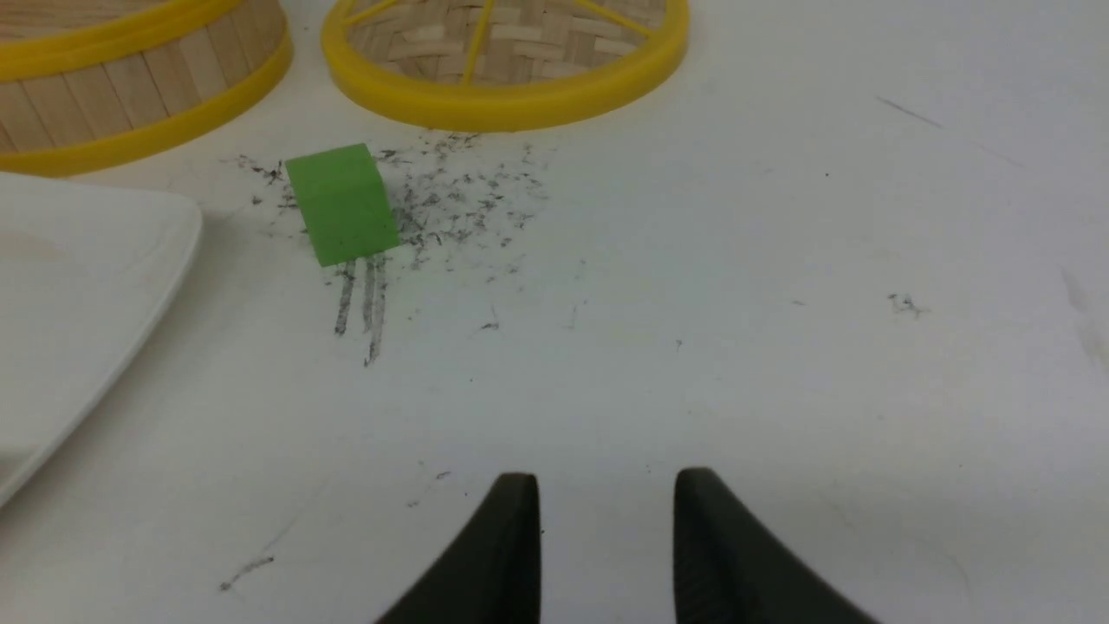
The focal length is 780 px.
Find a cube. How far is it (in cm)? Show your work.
Location: (343, 204)
Edge pixels: (327, 151), (359, 257)
Size in the image = √((359 - 327)² + (257 - 151)²) = 111 px
Physical size ≈ 4.7 cm
Depth = focal length × physical size / size in the image = 780 × 4.7 / 111 = 33.0 cm
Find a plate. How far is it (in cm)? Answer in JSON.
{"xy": [79, 286], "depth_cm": 32.5}
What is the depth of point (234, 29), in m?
0.417
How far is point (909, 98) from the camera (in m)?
0.423
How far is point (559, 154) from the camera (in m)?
0.395
